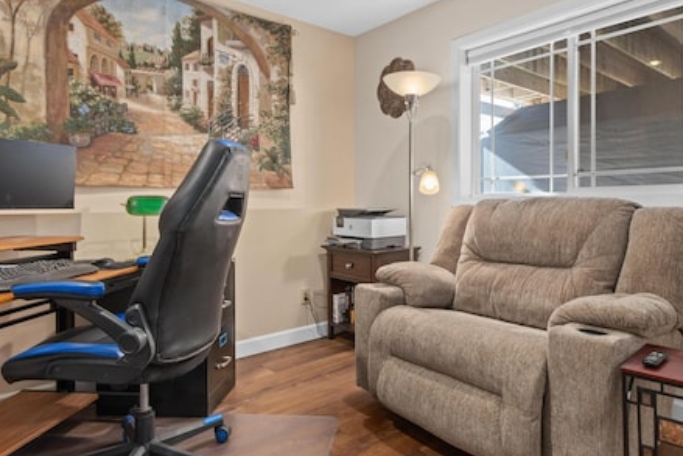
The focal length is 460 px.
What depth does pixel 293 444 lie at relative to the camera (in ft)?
6.87

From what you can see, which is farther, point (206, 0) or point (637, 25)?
point (206, 0)

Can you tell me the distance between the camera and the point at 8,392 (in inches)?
97.6

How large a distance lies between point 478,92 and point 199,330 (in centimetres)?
238

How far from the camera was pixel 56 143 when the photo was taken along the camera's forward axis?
249 cm

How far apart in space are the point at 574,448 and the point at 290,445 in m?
1.15

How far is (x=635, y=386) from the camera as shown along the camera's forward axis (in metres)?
1.59

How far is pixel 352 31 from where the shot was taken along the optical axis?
12.1ft

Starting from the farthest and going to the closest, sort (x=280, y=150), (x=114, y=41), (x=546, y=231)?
(x=280, y=150) > (x=114, y=41) > (x=546, y=231)

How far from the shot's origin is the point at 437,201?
319 centimetres

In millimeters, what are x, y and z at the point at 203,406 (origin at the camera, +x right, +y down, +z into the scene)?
(-675, 873, 2378)

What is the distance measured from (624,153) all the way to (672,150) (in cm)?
22

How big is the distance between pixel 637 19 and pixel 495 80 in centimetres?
88

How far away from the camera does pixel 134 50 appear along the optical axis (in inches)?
108

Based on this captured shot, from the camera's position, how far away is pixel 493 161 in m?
3.02

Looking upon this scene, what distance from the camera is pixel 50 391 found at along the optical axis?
2487 millimetres

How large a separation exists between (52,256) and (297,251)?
163 cm

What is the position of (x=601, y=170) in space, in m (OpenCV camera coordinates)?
(1.43, -0.32, 2.46)

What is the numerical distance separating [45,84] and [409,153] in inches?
88.6

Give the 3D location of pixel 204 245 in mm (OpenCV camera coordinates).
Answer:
(-442, 51, 1537)

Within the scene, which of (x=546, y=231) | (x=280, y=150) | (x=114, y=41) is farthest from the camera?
(x=280, y=150)

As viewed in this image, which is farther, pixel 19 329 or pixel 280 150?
pixel 280 150

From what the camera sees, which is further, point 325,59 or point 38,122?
point 325,59
